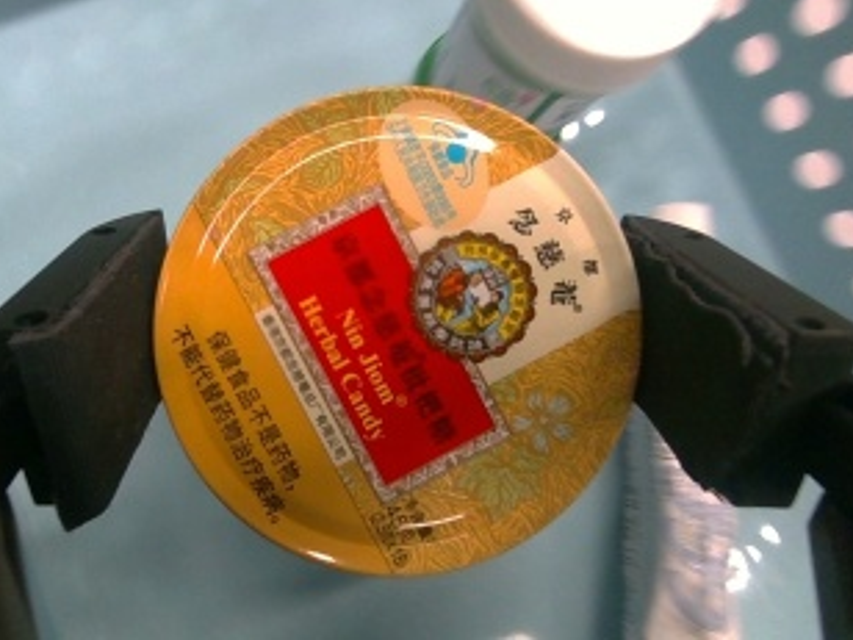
Determine the physical width of the round yellow-gold candy tin at pixel <400, 325>. about 6.4 cm
Estimate how far the white-capped bottle at pixel <577, 20> lies from the round yellow-gold candy tin at pixel <400, 325> in the physical scene. about 5.9 cm
Let me know the depth of the round yellow-gold candy tin at pixel <400, 325>. about 7.8 cm
